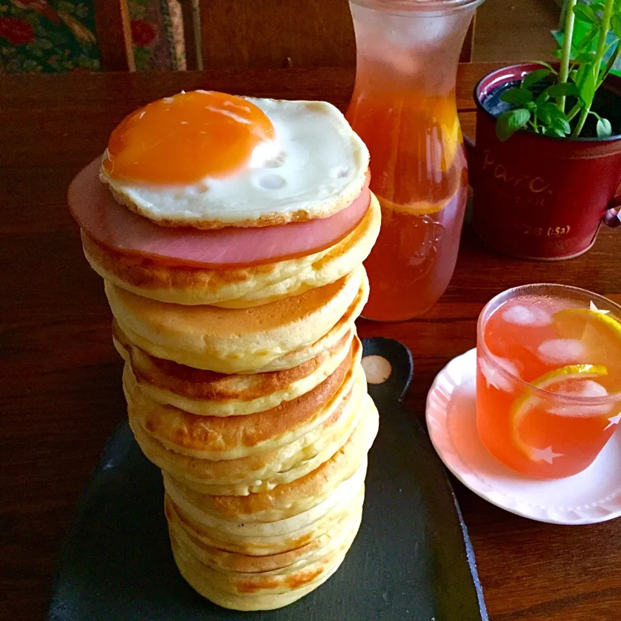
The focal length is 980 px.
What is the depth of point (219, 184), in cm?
36.6
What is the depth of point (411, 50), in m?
0.485
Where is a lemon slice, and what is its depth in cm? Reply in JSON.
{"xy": [535, 401], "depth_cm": 46.3}
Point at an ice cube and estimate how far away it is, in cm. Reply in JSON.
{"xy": [583, 393], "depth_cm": 46.4}
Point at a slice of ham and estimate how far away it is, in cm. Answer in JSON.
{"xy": [202, 241], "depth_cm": 35.6}
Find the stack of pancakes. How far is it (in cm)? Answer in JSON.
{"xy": [250, 409], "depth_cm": 38.4}
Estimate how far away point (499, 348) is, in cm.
50.0
